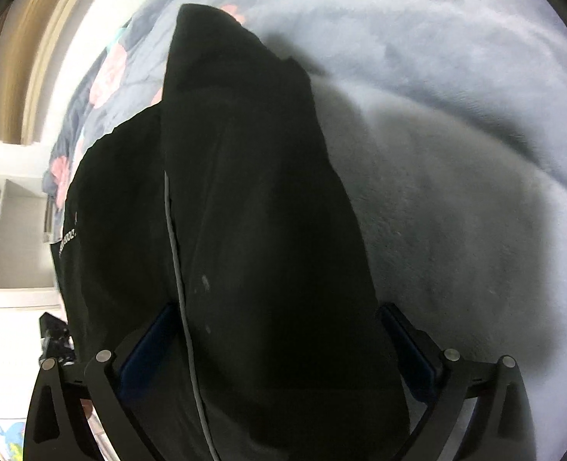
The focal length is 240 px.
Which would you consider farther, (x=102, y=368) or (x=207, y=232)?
(x=207, y=232)

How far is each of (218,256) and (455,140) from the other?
113 millimetres

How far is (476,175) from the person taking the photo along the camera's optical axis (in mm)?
75

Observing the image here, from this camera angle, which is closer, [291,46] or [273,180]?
[273,180]

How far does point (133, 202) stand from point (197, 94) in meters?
0.08

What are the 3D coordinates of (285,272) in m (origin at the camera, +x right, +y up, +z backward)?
(0.001, -0.014, -0.078)

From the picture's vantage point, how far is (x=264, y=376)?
0.07 meters

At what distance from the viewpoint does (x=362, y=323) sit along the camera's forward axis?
77 mm

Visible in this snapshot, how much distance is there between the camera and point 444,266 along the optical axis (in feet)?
0.27

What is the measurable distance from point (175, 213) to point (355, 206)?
0.277 feet

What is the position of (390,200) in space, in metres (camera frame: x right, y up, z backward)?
(0.046, 0.013, -0.096)

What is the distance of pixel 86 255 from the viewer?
0.379ft

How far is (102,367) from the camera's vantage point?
5.4 cm

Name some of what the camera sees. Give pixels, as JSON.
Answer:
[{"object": "white shelf", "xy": [7, 230]}]

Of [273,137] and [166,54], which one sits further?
[166,54]

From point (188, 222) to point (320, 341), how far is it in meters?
0.07

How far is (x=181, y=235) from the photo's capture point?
0.10 metres

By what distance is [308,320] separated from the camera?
0.07 metres
